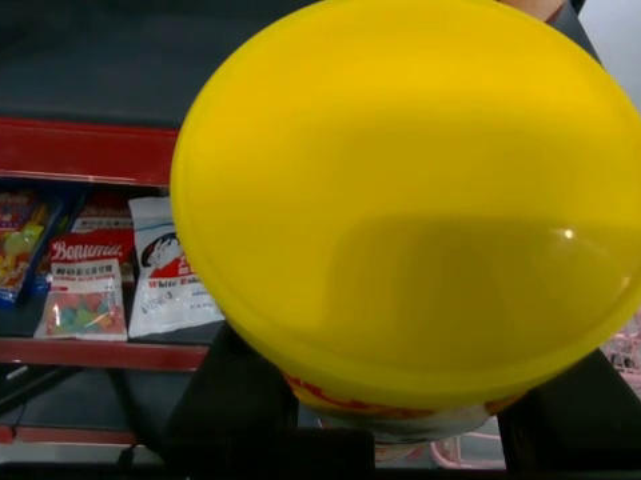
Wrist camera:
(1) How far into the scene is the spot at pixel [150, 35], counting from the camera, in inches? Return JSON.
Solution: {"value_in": 14.6}
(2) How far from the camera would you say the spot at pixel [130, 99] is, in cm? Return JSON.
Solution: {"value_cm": 31.8}
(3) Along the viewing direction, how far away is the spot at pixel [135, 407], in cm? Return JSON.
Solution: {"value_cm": 98.6}
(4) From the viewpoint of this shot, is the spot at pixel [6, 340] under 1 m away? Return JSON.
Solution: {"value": true}
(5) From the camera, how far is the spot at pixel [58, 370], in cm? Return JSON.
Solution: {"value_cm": 100.8}
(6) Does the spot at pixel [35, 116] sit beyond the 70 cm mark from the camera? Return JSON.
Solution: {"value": false}
